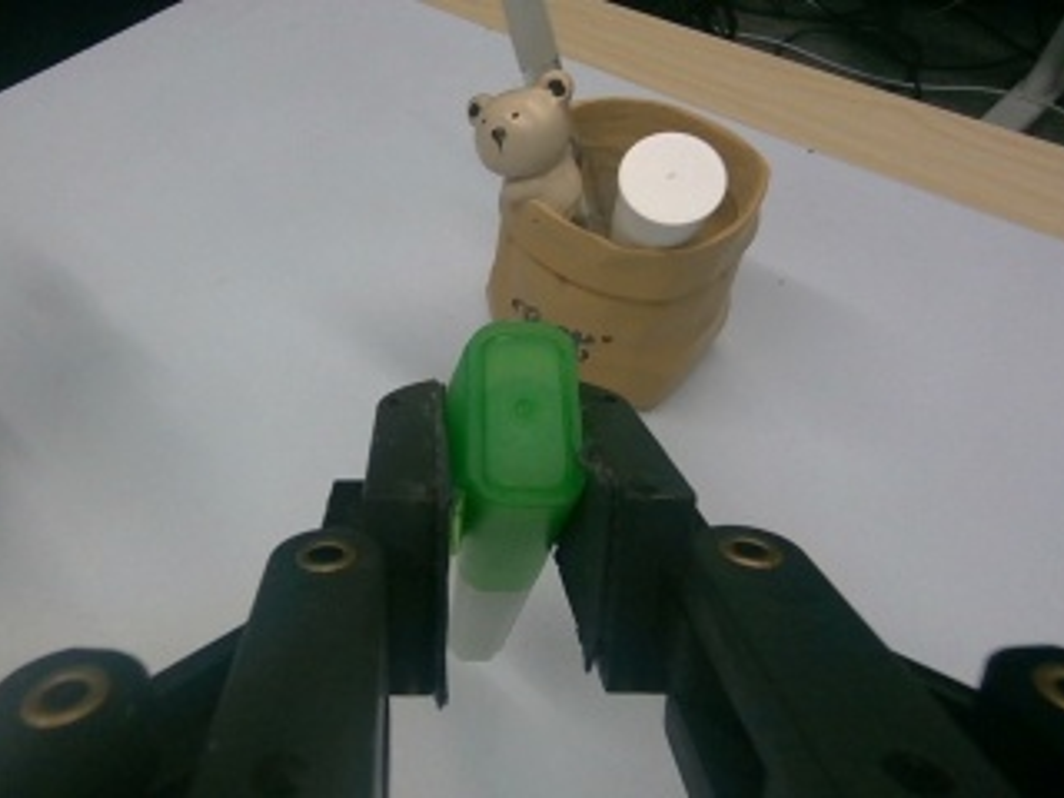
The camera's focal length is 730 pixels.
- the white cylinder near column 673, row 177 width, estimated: 0.026 metres
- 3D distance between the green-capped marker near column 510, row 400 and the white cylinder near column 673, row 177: 0.122 metres
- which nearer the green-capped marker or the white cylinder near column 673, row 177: the green-capped marker
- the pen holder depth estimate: 0.210 metres
